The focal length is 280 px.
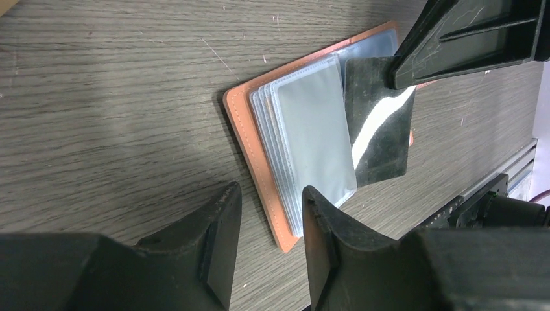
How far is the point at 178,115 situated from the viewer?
0.415 feet

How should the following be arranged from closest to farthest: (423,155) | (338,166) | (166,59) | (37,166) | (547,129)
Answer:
(37,166), (166,59), (338,166), (423,155), (547,129)

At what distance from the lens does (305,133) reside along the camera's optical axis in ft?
0.508

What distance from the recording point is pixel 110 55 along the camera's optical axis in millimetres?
107

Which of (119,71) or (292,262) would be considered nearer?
(119,71)

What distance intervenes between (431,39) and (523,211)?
0.329 meters

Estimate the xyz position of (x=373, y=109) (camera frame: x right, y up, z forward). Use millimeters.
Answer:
(65, 32, 184)

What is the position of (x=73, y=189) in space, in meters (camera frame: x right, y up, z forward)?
(-0.078, -0.012, 0.107)

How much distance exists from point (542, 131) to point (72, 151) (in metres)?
0.764

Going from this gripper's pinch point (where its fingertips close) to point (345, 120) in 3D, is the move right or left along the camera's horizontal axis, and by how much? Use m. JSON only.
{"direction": "right", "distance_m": 0.046}

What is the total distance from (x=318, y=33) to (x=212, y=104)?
8.2 centimetres

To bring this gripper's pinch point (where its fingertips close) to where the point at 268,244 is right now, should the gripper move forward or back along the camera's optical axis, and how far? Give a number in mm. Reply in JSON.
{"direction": "forward", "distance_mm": 23}

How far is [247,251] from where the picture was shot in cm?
16.3

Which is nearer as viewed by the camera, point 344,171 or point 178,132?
point 178,132

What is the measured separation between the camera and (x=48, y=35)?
3.75 inches

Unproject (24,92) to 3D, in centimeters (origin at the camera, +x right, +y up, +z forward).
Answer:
(-8.5, 2.2, 9.4)

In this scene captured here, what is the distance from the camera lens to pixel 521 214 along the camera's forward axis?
35.7cm

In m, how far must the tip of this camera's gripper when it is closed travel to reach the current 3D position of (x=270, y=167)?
0.013

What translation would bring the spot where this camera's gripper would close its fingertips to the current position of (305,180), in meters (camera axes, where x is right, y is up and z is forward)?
(0.020, 0.005, 0.012)

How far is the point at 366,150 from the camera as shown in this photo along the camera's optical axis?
0.191 metres

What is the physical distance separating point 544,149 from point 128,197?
764mm

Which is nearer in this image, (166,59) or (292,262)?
(166,59)

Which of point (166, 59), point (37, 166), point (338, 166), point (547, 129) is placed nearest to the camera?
point (37, 166)

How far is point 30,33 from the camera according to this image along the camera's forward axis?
9.2 cm

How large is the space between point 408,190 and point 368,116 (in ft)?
0.412

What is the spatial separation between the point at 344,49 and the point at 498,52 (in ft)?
0.320

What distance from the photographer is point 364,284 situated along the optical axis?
0.054 metres
